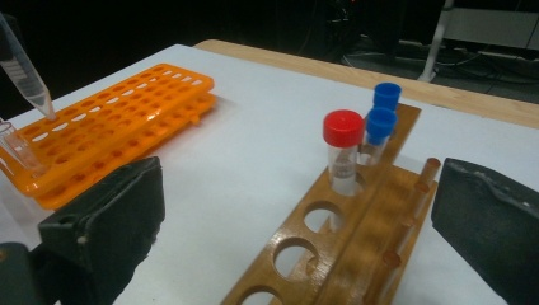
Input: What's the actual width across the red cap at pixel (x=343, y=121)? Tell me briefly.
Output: I'd estimate 20 mm.
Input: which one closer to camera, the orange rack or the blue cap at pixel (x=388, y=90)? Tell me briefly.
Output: The blue cap is closer.
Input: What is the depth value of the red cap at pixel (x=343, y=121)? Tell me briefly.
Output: Somewhere near 143 mm.
